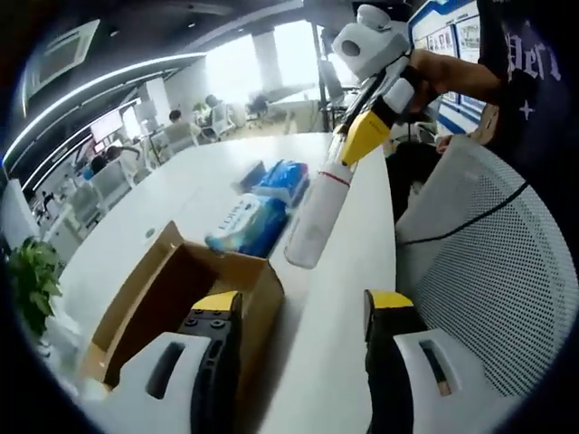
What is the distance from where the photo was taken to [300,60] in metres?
3.719

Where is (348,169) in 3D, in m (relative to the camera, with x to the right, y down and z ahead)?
(0.043, -0.034, 0.155)

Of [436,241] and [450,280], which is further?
[436,241]

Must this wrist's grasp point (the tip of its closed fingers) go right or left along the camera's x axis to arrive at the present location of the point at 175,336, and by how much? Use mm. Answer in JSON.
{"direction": "left", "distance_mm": 48}

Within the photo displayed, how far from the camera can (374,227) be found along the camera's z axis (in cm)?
34.1

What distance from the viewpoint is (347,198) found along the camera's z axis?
42.1 cm

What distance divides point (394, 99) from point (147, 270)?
19.06 inches

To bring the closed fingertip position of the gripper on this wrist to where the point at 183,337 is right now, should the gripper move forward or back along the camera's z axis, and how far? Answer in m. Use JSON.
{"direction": "back", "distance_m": 0.070}

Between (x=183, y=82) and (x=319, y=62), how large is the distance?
5816 mm

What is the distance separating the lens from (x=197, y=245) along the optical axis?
0.243 m

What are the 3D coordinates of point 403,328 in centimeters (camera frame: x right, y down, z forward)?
(4.7, 5.3, 6.4)

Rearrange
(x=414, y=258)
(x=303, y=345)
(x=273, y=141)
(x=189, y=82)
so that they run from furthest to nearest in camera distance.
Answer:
(x=189, y=82) > (x=273, y=141) > (x=414, y=258) > (x=303, y=345)

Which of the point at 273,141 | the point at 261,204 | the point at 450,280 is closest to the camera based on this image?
the point at 450,280

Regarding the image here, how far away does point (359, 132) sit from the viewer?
138mm

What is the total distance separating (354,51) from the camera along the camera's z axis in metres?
0.149

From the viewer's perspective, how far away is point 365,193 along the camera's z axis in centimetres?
42.7

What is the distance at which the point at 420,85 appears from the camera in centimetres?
12.9

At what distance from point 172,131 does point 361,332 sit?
3189 millimetres

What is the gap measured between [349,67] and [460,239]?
0.796 ft

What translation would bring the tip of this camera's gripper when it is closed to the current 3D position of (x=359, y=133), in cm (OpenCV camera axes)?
(5.2, -11.1, 1.4)

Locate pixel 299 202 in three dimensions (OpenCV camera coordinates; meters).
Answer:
(0.005, -0.015, 0.433)

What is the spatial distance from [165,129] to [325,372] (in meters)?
3.220

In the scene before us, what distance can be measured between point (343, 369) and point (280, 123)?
4.461m

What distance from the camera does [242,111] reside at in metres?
4.330

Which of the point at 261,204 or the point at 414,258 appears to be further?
the point at 261,204

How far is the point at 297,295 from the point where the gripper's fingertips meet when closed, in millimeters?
156
